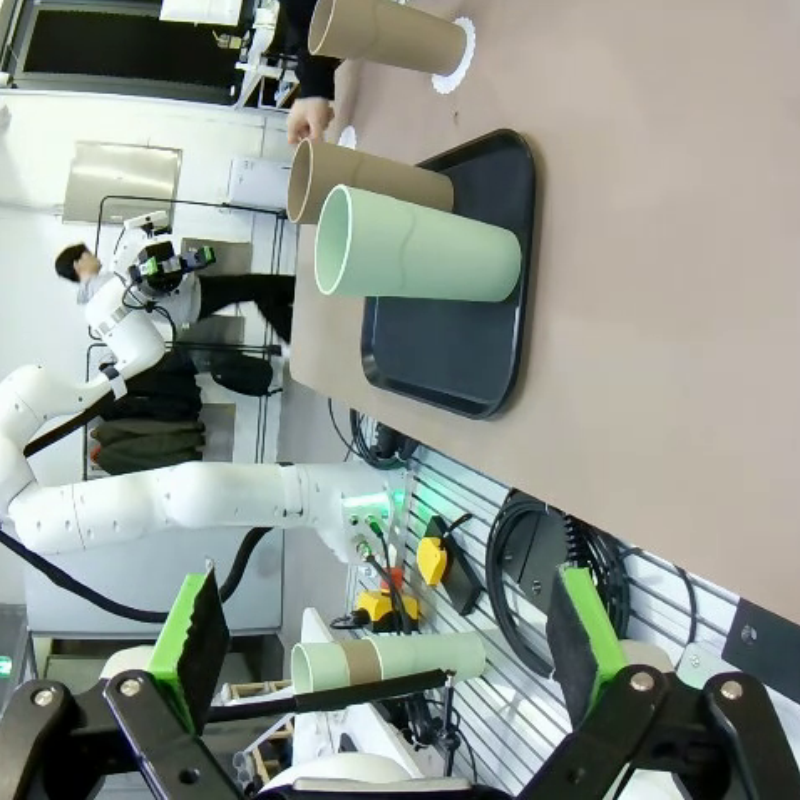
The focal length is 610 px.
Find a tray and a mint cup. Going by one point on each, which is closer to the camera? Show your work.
Tray: at (447, 355), depth ≈ 61.0 cm
Mint cup: at (380, 246), depth ≈ 43.4 cm
Depths: 43.4 < 61.0
Closer: mint cup
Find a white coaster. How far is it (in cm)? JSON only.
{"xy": [444, 84], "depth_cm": 61.9}
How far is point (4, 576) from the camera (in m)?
3.922
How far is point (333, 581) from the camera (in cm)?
362.6
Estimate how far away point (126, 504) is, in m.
0.882
